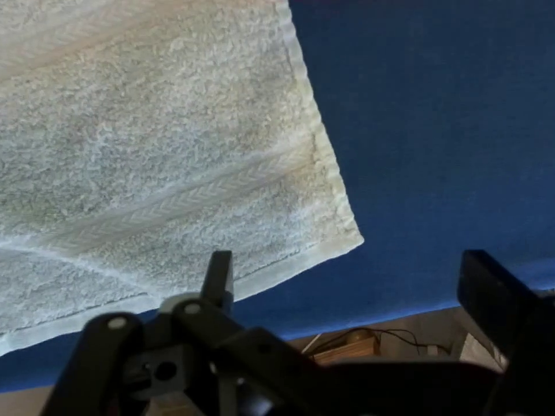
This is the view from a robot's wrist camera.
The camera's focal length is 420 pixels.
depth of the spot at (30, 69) About 20.3 centimeters from the camera.
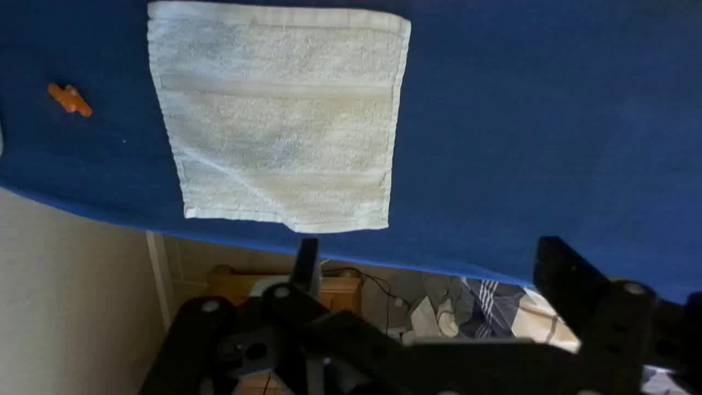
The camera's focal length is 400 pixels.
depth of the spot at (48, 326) About 104.8 centimeters from the camera.
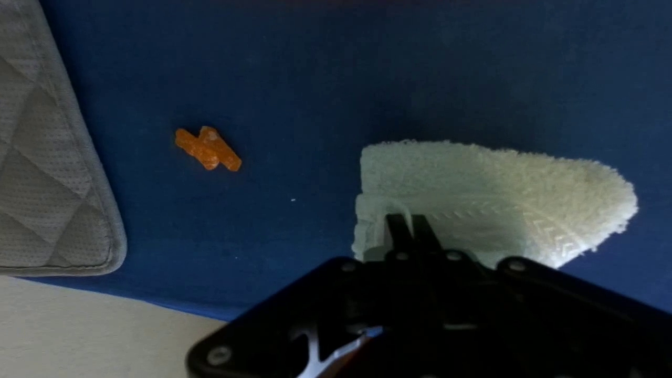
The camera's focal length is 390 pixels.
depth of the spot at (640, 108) About 19.1 centimeters from the camera.
